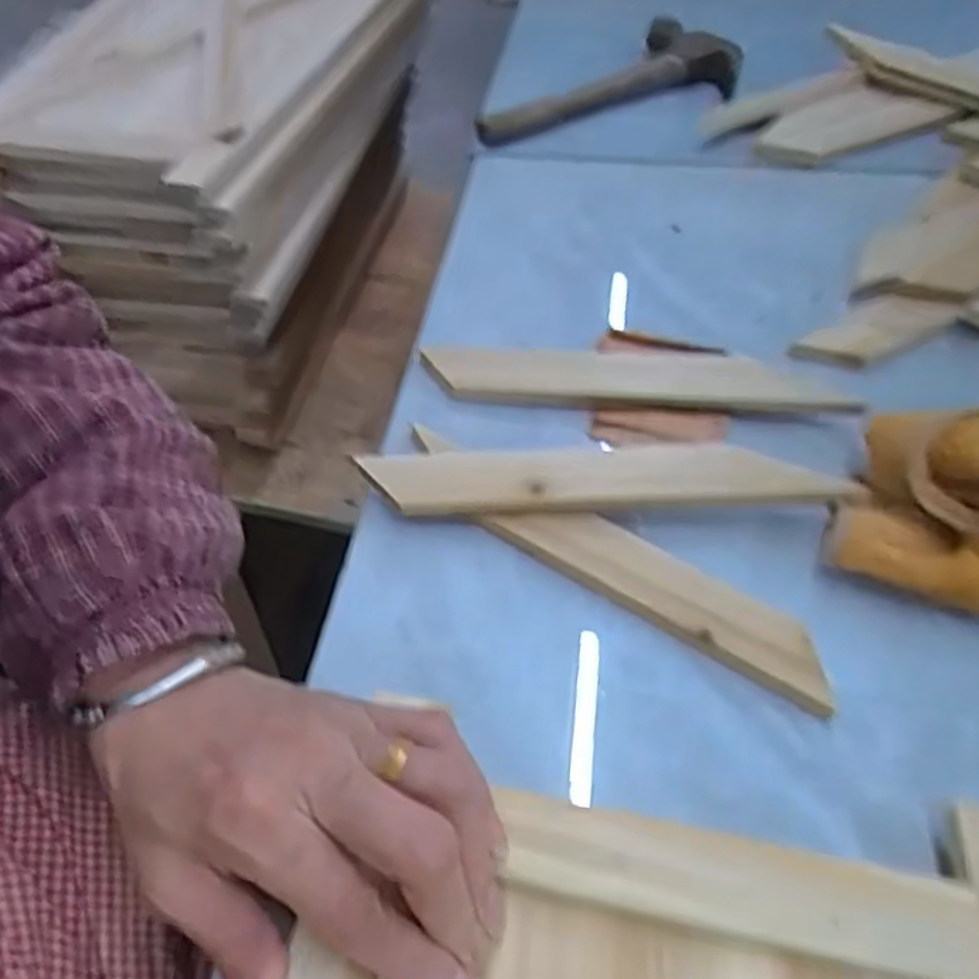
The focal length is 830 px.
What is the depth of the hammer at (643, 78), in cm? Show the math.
Edge pixels: (476, 120), (741, 66)
True size parallel to the image plane ≈ 18.7 cm
Apparent size = √((741 - 476)² + (120 - 66)²) = 270 px
Distance = focal length · true size / apparent size = 830 · 18.7 / 270 = 57.5 cm
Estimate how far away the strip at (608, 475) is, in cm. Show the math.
Edge pixels: (384, 495), (854, 482)
True size parallel to the image plane ≈ 19.5 cm
Apparent size = √((854 - 384)² + (495 - 482)²) = 470 px
Distance = focal length · true size / apparent size = 830 · 19.5 / 470 = 34.4 cm
